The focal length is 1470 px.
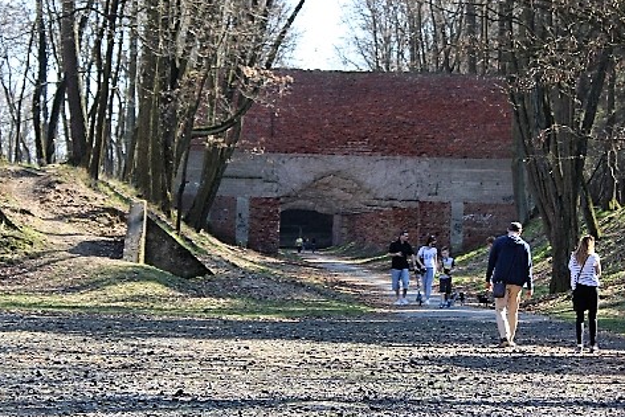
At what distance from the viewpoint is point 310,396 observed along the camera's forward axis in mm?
13777

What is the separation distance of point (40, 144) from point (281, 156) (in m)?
10.7

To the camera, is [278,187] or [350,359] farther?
[278,187]

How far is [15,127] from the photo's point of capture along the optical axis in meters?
68.0

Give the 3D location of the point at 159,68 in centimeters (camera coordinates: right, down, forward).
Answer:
(-384, -352, 3685)

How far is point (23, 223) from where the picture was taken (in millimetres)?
31991

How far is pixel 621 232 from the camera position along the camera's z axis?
1549 inches

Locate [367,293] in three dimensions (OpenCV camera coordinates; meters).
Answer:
(1.43, 2.21, 38.42)

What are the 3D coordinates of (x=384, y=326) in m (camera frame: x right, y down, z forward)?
(1.21, 1.97, 24.61)

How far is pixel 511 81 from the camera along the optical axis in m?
30.0

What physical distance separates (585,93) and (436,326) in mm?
11142

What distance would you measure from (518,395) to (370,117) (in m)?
42.6

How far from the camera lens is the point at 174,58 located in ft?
119

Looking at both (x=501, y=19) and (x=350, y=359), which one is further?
(x=501, y=19)

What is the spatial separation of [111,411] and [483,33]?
31.0 m

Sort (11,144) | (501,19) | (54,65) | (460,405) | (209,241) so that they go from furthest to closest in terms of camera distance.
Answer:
(11,144) > (54,65) > (209,241) > (501,19) > (460,405)

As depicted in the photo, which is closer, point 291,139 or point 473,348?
point 473,348

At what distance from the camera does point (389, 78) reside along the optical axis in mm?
57074

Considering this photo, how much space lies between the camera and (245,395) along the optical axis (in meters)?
13.7

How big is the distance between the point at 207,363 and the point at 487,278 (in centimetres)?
485

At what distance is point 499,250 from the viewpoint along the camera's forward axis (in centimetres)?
1955

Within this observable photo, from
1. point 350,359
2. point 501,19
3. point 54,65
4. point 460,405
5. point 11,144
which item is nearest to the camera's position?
point 460,405

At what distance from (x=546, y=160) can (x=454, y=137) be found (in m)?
24.2
